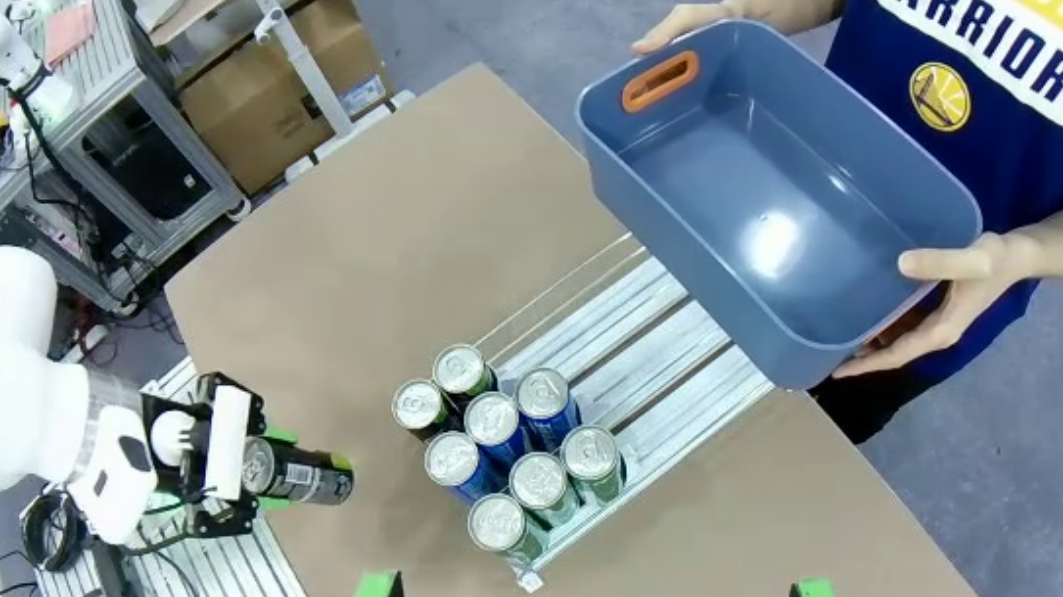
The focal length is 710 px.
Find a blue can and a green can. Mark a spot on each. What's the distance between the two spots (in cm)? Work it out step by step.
Blue can: at (543, 398), depth ~ 65.2 cm
Green can: at (592, 457), depth ~ 62.9 cm
Offset across the image ~ 6.9 cm
Depth offset = 65.2 - 62.9 = 2.3 cm
Total distance = sqrt(offset across the image**2 + depth offset**2) = sqrt(6.9**2 + 2.3**2) = 7.3 cm
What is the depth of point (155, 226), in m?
1.810
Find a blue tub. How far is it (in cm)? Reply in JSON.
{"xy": [778, 194], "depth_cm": 58.4}
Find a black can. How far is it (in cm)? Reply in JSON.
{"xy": [282, 472], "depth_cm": 57.6}
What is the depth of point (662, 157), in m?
0.606
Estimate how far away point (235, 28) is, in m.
1.854
